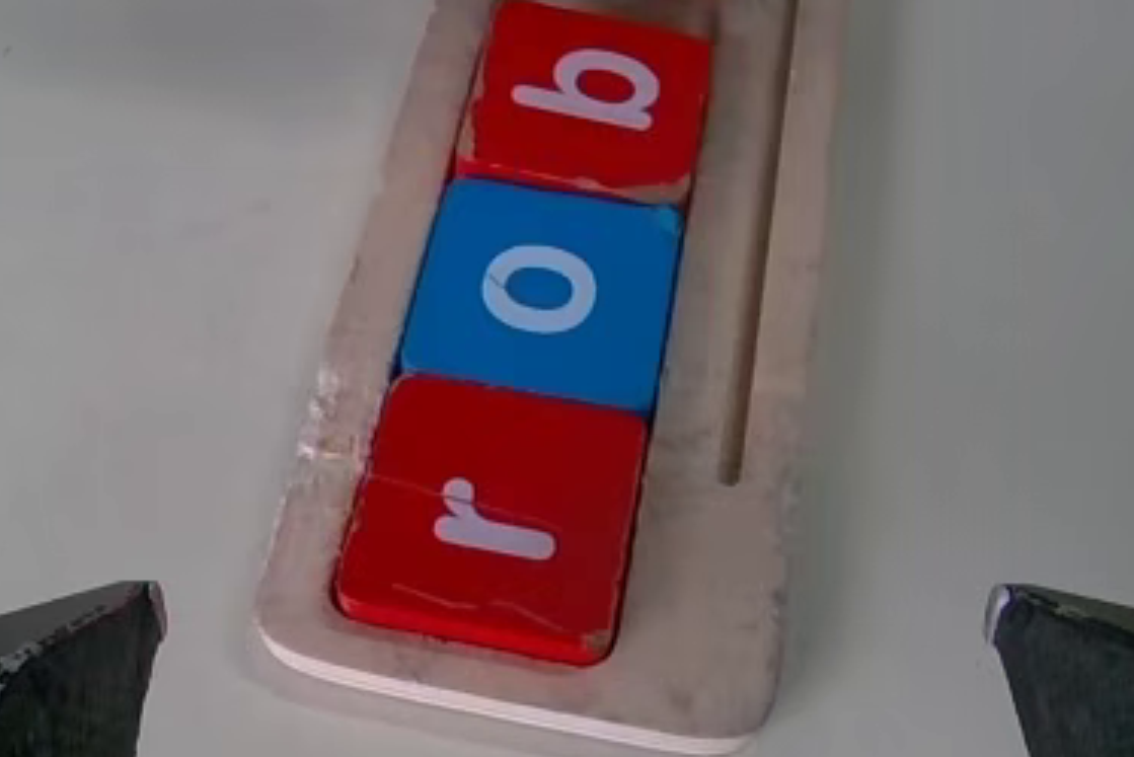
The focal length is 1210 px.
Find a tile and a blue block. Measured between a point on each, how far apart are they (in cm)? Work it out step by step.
Tile: at (487, 533), depth ≈ 13.2 cm
Blue block: at (542, 287), depth ≈ 14.6 cm
Offset in the image plane ≈ 3.1 cm
Depth offset = 14.6 - 13.2 = 1.4 cm
Straight-line distance = sqrt(offset in the image plane^2 + depth offset^2) = sqrt(3.1^2 + 1.4^2) = 3.4 cm
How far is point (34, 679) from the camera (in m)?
0.08
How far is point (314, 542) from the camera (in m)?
0.14
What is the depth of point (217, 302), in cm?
15.9
